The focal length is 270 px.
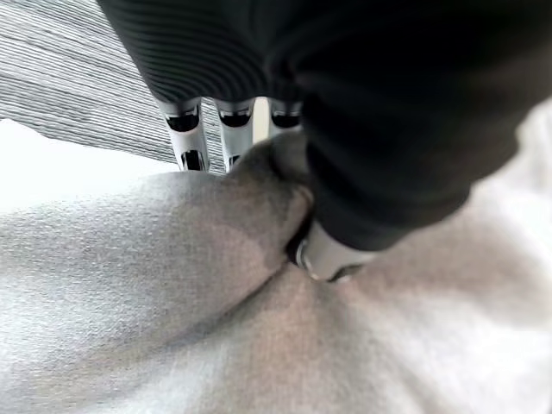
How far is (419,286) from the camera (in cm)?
13.2

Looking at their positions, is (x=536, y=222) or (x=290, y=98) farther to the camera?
(x=536, y=222)

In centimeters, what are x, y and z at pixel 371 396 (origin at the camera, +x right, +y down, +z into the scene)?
(3.4, 6.7, 10.5)

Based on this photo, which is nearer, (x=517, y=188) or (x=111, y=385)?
(x=111, y=385)

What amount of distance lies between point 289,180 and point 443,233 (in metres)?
0.09

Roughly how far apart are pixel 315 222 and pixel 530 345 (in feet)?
0.44

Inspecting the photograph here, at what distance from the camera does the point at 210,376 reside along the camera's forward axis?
100mm

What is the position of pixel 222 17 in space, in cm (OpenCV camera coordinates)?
(-1.3, -4.3, 5.7)

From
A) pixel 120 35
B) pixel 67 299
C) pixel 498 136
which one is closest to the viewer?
pixel 498 136

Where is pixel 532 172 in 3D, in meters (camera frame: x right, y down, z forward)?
(0.136, -0.027, 0.147)

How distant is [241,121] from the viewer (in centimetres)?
13.0

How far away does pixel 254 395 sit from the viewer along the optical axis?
0.10m

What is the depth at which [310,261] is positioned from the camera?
9.8 centimetres

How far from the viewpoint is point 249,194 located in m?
0.10

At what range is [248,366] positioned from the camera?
3.97 inches

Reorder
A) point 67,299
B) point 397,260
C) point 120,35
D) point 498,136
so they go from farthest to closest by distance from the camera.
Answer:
1. point 397,260
2. point 67,299
3. point 120,35
4. point 498,136

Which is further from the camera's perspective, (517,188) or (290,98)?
(517,188)

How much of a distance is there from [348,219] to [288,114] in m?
0.07

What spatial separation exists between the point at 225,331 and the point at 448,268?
0.11 m

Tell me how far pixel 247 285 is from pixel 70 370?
0.217 feet

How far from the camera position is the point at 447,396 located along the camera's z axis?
4.59 inches

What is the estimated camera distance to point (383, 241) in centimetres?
7.2

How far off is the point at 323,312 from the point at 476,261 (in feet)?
0.29
